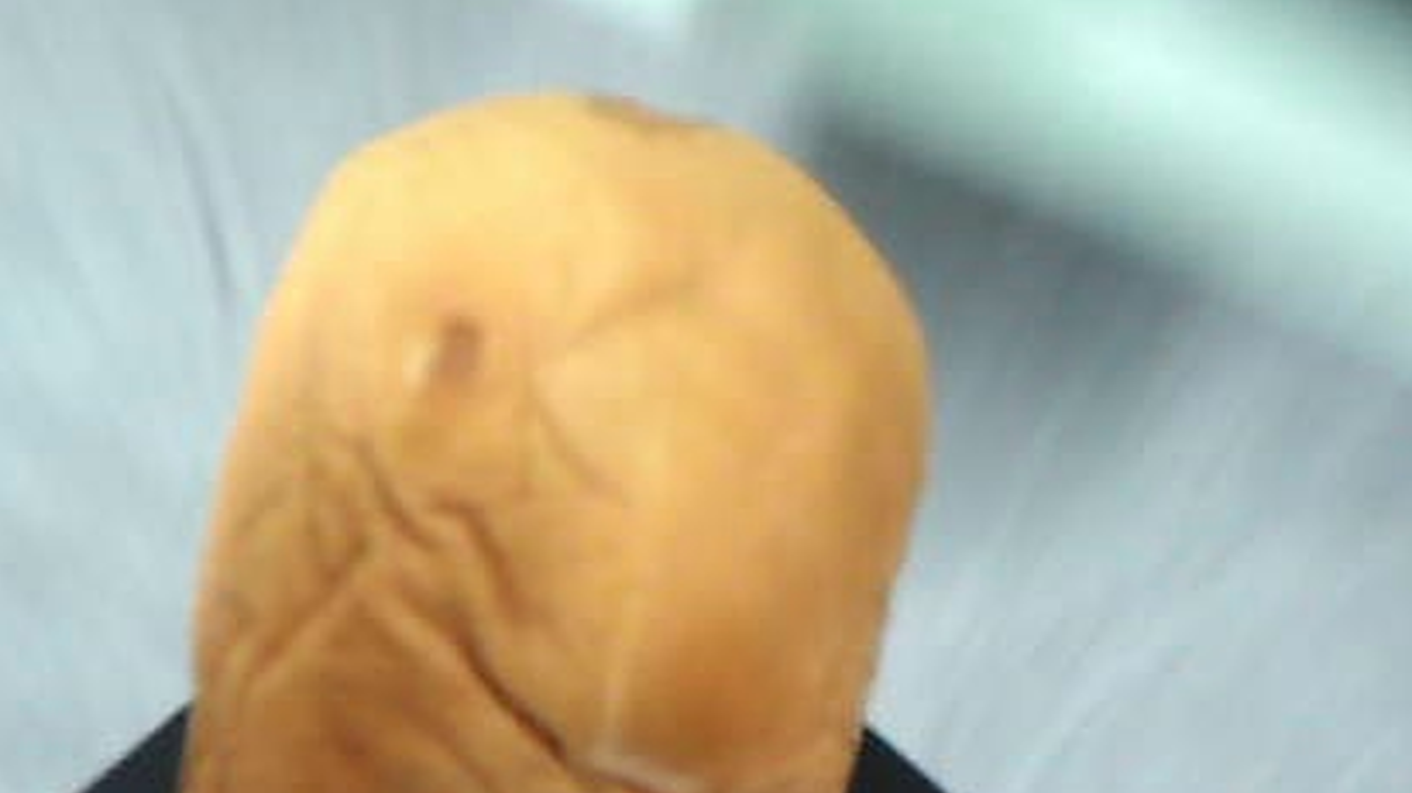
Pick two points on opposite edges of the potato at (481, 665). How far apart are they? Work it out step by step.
Actual size ≈ 4.1 cm
Edges: (198, 602), (852, 749)
Size in pixels = sqrt((852 - 198)^2 + (749 - 602)^2) = 670 px
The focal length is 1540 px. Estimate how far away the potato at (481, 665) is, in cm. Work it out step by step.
Distance = focal length * actual size / size in pixels = 1540 * 4.1 / 670 = 9.4 cm
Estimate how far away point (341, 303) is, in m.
0.090
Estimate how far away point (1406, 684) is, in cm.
20.3
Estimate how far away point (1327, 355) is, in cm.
19.7
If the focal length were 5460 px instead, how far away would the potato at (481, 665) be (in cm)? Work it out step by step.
Distance = focal length * actual size / size in pixels = 5460 * 4.1 / 670 = 33.4 cm
